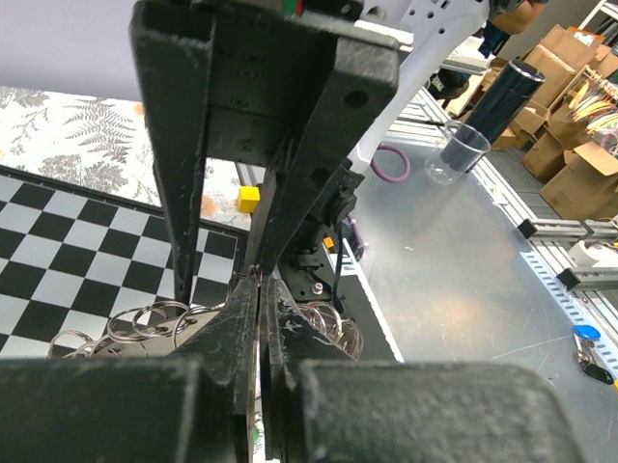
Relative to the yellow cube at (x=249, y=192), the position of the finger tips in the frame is lower.
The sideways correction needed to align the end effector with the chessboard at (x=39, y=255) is 22.7cm to the left.
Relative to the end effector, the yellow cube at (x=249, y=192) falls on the left.
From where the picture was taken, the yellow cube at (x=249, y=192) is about 56.3cm away.
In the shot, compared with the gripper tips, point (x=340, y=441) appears lower.
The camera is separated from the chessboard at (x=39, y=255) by 40.8cm.
